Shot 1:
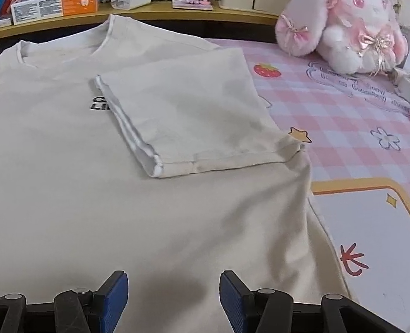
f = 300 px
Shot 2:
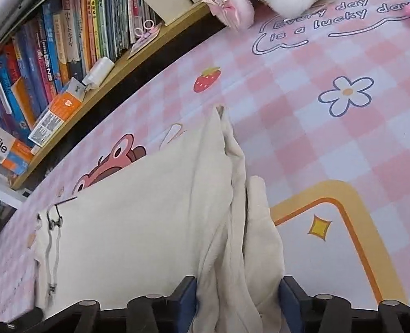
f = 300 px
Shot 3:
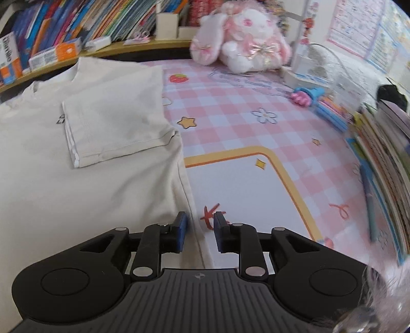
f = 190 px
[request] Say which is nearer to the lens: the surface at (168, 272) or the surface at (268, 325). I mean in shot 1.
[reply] surface at (268, 325)
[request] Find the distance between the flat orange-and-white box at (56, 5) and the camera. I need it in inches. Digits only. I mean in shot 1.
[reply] 16.0
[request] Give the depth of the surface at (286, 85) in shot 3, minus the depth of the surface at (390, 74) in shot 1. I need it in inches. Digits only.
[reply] -3.2
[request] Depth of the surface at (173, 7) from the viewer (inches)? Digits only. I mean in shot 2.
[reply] 16.5
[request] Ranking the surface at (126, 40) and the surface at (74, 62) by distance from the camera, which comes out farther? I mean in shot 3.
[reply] surface at (126, 40)
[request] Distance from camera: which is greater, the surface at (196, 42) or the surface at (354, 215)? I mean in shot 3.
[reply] surface at (196, 42)
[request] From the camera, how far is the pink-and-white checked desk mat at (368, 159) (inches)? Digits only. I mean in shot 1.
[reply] 11.5
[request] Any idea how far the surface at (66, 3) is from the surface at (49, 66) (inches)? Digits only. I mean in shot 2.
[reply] 4.9
